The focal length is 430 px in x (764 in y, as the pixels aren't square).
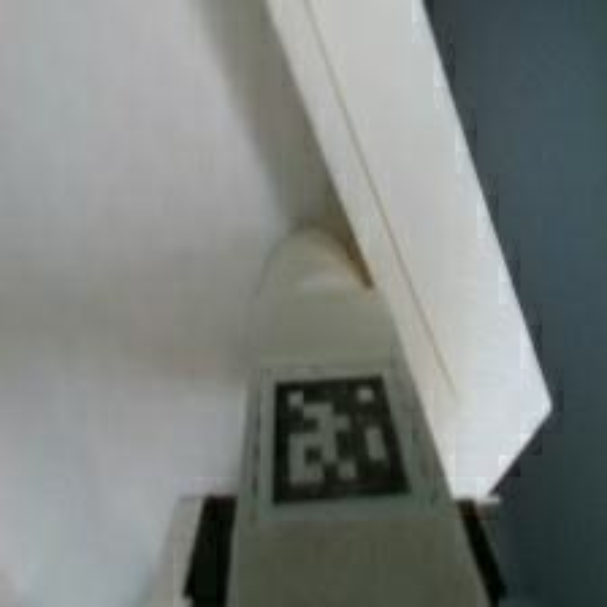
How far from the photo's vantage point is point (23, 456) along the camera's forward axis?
0.429 ft

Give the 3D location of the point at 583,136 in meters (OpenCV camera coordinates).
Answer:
(0.086, -0.028, 0.133)

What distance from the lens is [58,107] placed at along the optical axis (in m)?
0.114

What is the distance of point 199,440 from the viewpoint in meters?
0.135

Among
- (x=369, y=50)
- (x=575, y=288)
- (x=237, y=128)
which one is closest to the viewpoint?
(x=369, y=50)

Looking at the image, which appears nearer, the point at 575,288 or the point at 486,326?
the point at 486,326

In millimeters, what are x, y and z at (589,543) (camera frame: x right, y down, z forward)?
(107, 52, 163)

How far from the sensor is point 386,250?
0.104m

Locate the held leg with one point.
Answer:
(334, 407)

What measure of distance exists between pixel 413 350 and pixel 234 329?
0.053 metres

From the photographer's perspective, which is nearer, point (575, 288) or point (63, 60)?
point (63, 60)

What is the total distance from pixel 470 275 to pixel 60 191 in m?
0.110

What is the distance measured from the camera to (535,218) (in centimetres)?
13.6

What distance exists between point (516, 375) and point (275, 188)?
0.236 feet

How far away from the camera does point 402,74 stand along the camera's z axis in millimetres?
97

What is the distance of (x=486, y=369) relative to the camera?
0.370 feet

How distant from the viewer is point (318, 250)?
0.117 metres

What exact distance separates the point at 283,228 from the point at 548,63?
84 millimetres
